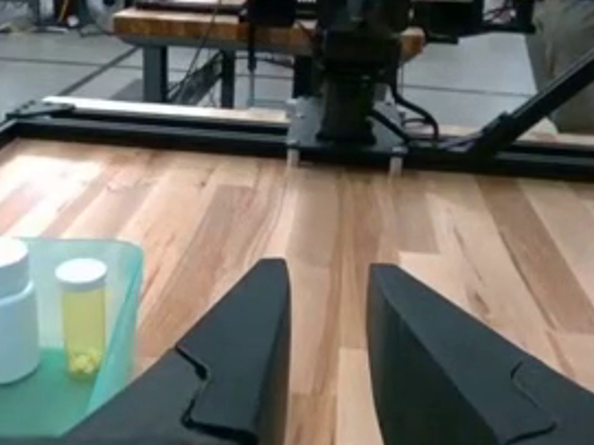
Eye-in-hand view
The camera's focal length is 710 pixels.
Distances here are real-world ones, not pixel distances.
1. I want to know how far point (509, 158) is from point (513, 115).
About 4.7 centimetres apart.
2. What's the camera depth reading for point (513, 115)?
Its depth is about 74.1 centimetres.
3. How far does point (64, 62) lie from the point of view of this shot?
About 481.9 centimetres from the camera.
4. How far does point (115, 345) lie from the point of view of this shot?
The camera is 34.8 centimetres from point (115, 345).
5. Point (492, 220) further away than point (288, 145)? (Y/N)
N
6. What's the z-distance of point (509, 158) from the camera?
Estimated at 75.6 centimetres.
